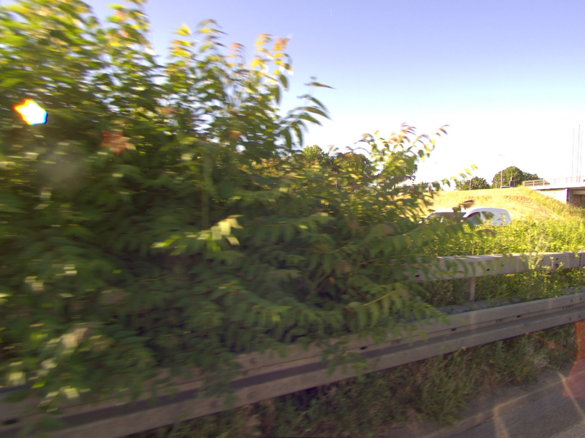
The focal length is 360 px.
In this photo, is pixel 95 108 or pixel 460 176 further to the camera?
pixel 460 176

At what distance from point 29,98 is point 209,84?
84cm

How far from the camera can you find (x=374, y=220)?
94.9 inches

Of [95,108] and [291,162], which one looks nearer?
[95,108]

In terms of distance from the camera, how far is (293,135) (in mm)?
1994

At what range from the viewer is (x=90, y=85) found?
2.03 meters

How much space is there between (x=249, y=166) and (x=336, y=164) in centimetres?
79

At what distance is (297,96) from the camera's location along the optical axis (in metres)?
1.84

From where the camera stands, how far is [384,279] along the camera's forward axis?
2.32 meters

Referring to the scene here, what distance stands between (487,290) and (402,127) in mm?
2526

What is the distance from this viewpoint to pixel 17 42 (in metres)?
1.23

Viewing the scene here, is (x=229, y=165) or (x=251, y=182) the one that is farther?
(x=251, y=182)

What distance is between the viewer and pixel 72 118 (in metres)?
1.81

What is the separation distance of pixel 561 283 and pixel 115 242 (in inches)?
195

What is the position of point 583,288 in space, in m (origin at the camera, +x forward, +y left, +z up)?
(4.06, -3.35, -0.77)

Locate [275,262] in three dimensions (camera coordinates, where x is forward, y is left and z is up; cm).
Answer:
(205, 9, -24)

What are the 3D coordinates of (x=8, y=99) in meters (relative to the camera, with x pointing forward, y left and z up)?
(1.71, 1.32, 0.54)

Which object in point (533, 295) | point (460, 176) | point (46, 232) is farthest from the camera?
point (533, 295)

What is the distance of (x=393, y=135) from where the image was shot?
2647mm

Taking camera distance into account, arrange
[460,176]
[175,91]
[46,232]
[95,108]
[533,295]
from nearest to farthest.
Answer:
[46,232]
[95,108]
[175,91]
[460,176]
[533,295]

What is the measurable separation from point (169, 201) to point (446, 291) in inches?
105

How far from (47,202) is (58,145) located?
0.31m

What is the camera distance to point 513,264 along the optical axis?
3765 mm
